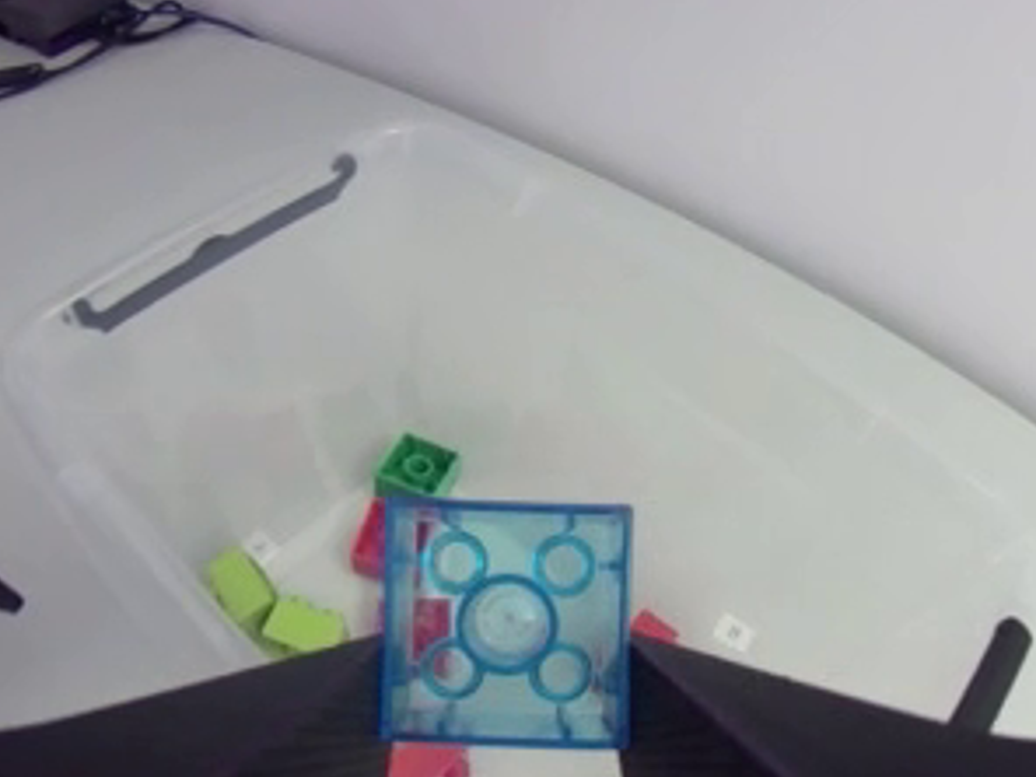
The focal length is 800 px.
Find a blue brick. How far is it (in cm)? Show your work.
Location: (509, 631)
Endpoints: (381, 619), (630, 627)
Apparent size = sqrt((630 - 381)^2 + (627 - 619)^2) = 249 px
Actual size: about 3.1 cm
Distance = focal length * actual size / apparent size = 800 * 3.1 / 249 = 10.0 cm
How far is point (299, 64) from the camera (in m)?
0.673
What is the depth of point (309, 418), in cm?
34.0
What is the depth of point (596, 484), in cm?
32.0
